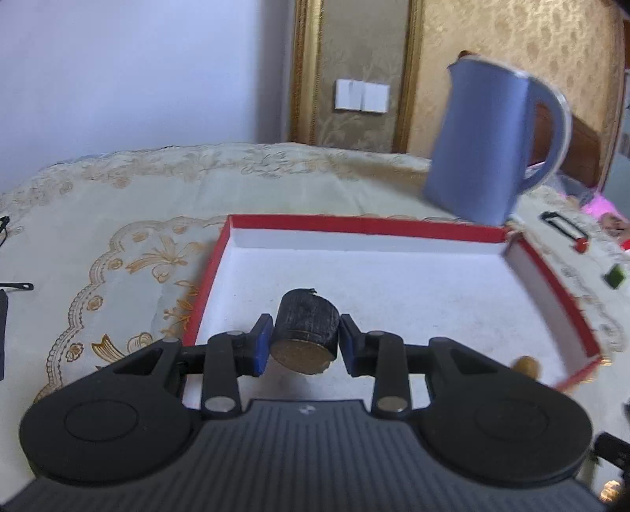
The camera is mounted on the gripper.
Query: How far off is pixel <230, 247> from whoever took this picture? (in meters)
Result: 0.258 m.
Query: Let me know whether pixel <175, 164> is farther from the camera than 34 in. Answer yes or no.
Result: No.
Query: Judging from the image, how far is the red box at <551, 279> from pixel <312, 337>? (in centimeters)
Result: 26.7 cm.
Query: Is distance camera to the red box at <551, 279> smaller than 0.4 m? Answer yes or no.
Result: Yes.
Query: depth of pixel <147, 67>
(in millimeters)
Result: 620 mm.
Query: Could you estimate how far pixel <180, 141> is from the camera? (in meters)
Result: 0.779 m.
